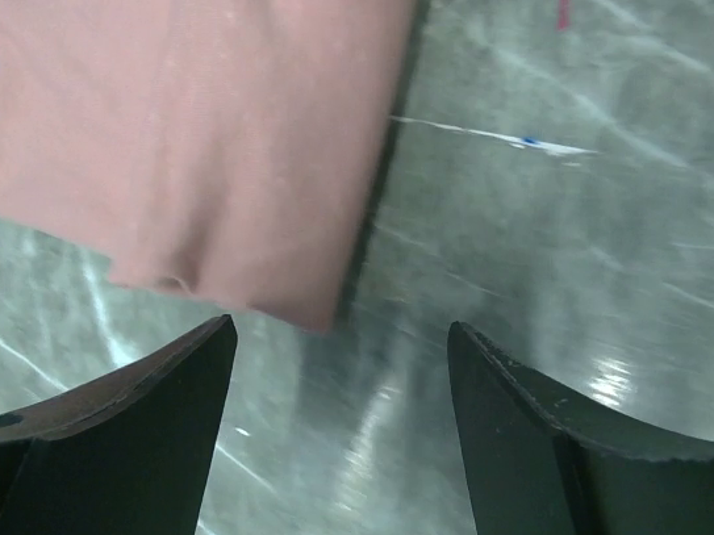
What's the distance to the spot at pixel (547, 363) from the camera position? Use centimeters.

I'd say 16.7cm.

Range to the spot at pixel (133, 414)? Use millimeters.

85mm.

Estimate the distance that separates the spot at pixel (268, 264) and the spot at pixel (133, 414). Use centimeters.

Looks like 8.6cm.

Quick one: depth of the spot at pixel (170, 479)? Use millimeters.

The camera is 102mm from the spot at pixel (170, 479).

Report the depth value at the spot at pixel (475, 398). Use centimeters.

Around 11.7cm.

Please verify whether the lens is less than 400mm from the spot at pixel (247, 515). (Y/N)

Y

